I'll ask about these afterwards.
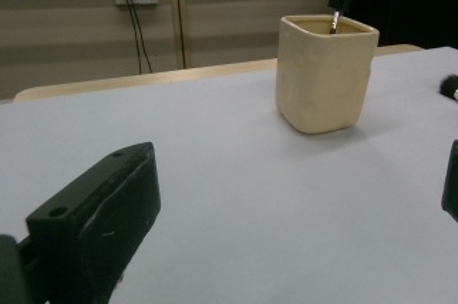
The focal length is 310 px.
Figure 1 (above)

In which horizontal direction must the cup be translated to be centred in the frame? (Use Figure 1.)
Left.
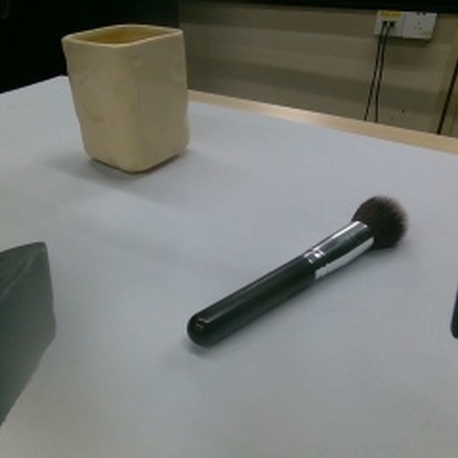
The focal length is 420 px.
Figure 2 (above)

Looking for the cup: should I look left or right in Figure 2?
Left.
